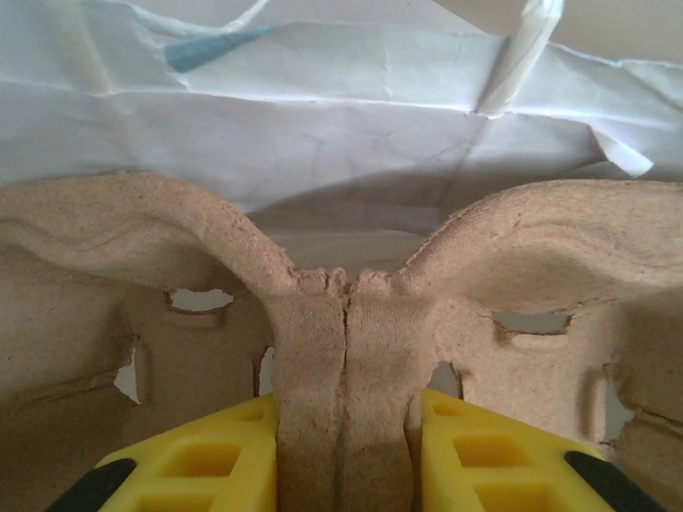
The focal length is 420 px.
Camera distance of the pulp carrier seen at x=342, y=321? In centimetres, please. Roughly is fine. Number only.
7
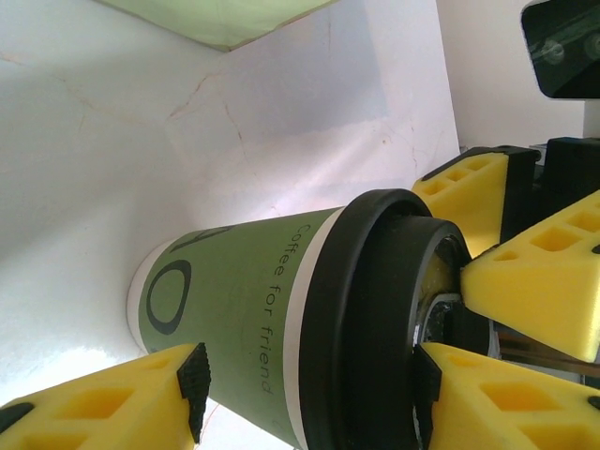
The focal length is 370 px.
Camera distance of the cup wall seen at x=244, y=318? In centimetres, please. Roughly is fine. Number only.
10
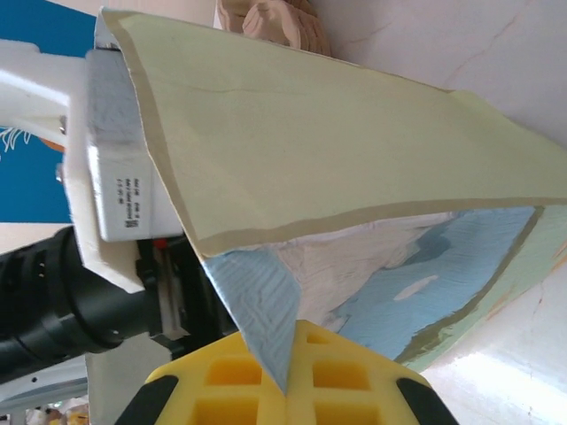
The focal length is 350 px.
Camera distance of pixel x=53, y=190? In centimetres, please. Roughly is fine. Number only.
69
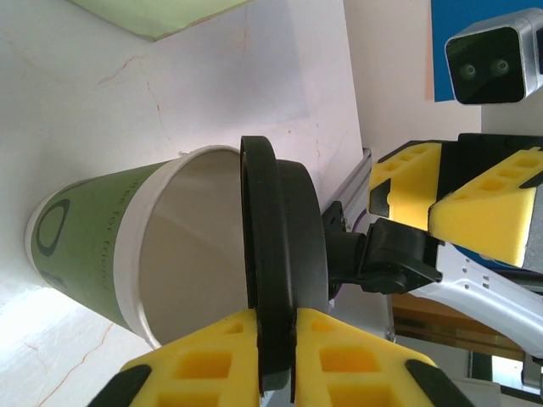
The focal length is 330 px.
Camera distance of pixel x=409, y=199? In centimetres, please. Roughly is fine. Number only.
20
